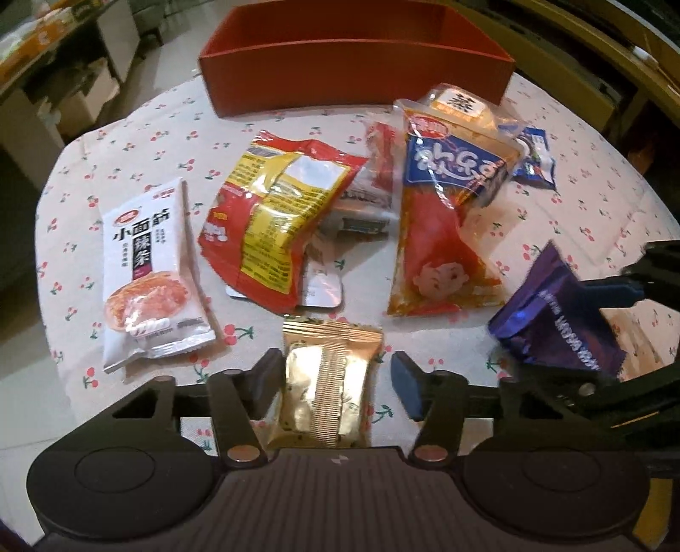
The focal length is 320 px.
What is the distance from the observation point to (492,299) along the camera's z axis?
0.564 ft

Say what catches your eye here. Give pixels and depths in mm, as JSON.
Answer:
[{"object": "red box", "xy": [357, 55], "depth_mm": 207}]

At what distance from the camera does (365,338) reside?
15.7cm

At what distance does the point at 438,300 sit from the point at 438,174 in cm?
6.8

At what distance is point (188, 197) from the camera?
0.214 meters

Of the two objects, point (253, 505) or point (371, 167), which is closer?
point (253, 505)

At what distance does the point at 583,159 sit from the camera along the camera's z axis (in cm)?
24.8

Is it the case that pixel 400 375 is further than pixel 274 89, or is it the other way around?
pixel 274 89

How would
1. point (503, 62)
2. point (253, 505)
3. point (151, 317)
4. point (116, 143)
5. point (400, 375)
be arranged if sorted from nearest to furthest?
point (253, 505)
point (400, 375)
point (151, 317)
point (503, 62)
point (116, 143)

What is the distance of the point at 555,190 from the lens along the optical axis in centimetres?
22.4

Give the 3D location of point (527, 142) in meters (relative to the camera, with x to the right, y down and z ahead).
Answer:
(0.169, -0.128, 0.227)

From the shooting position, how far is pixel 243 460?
2.25 inches

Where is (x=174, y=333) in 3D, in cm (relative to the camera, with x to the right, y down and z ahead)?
(-8.8, 2.6, 15.3)

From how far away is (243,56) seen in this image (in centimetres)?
19.9

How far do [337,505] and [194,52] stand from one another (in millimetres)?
1440

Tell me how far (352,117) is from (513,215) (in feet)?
0.520

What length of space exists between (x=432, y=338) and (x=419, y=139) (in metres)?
0.112

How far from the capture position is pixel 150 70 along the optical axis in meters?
0.890
